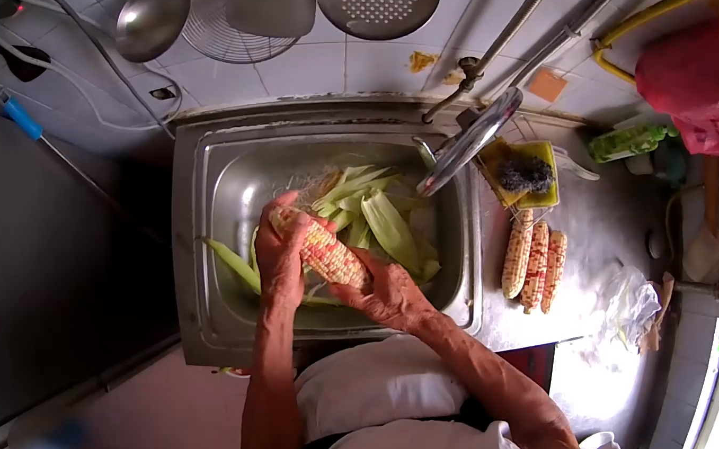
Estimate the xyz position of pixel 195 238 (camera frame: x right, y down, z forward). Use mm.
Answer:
(-340, 23, 616)

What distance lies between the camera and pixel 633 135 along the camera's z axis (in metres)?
0.523

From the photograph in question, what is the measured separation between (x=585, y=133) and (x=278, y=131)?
0.769 m

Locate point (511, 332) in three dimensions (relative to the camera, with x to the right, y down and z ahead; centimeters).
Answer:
(33.8, 23.5, 63.7)

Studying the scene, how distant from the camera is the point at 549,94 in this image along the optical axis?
507mm

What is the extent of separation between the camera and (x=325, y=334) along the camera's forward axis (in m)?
0.636

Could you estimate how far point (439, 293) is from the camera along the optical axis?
696 mm

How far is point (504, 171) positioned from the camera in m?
0.477

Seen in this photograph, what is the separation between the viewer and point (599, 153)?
0.659 metres

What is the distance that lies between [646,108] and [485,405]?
69.2 centimetres

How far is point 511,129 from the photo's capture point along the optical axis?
20.90 inches

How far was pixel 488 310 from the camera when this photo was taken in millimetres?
643

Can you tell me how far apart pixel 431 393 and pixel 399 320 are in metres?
0.108

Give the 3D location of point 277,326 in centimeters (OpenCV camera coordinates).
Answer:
(-10.6, 12.8, 39.2)

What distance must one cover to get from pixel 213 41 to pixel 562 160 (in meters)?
0.726

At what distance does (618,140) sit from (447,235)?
19.68 inches

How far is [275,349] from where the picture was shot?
1.266ft
